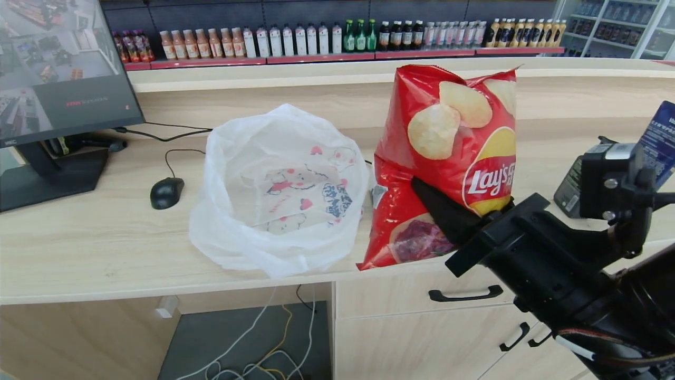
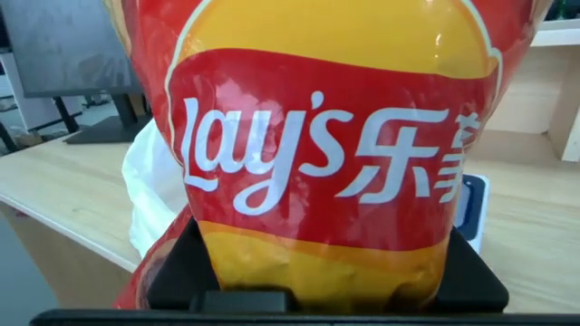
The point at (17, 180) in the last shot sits 0.642 m from the camera.
